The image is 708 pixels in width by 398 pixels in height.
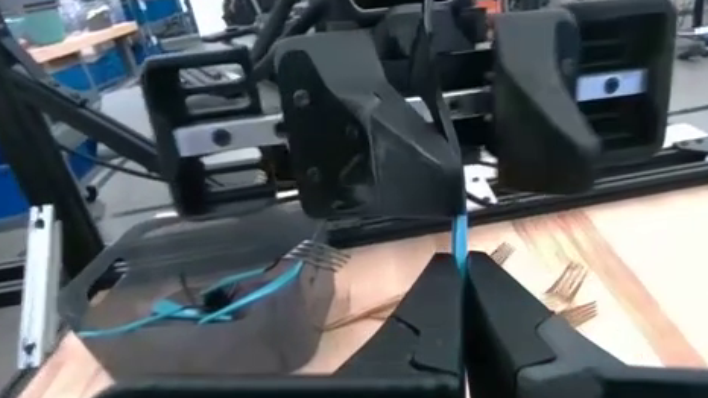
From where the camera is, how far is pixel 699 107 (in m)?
2.75

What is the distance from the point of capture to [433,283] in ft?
0.29

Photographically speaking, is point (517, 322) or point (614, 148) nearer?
point (517, 322)

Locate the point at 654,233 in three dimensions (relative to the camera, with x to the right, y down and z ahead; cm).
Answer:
(29.3, 3.4, 45.2)

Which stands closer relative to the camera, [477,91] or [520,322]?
[520,322]

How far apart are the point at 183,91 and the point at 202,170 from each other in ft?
0.09

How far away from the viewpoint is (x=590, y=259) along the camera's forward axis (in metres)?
0.44

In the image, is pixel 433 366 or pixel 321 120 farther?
pixel 321 120

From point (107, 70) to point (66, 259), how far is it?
264.2cm

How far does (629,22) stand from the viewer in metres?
0.17

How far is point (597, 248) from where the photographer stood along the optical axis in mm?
448

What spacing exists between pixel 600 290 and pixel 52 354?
0.49 meters

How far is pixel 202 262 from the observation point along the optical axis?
20.49 inches

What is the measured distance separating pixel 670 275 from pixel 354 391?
1.489 feet

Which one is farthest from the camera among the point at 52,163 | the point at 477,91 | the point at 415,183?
the point at 52,163

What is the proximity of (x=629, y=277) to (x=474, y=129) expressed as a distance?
31.4 centimetres

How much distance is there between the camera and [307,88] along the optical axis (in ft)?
0.50

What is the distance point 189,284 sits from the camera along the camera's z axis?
52.0 cm

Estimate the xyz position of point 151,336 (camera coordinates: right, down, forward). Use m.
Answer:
(-0.150, 0.103, 0.386)

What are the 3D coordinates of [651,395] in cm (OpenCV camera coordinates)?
(2.1, 1.4, 3.3)

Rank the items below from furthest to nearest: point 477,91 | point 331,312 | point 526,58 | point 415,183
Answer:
point 331,312 > point 477,91 > point 526,58 > point 415,183

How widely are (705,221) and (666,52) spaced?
376mm

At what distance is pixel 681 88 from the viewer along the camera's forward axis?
306.2cm
